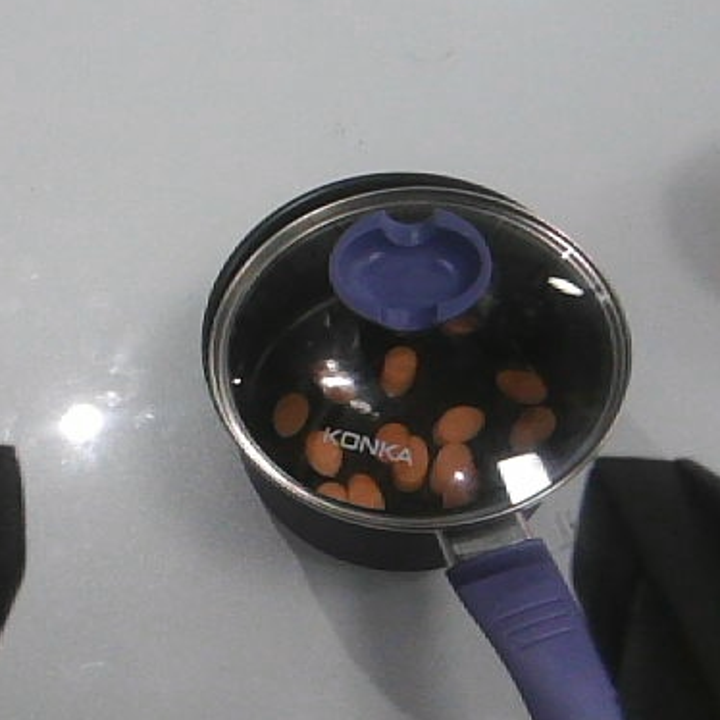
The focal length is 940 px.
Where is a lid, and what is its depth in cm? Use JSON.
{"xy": [432, 305], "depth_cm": 35.1}
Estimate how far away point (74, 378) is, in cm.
49.9
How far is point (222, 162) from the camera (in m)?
0.57
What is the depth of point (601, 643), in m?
0.10
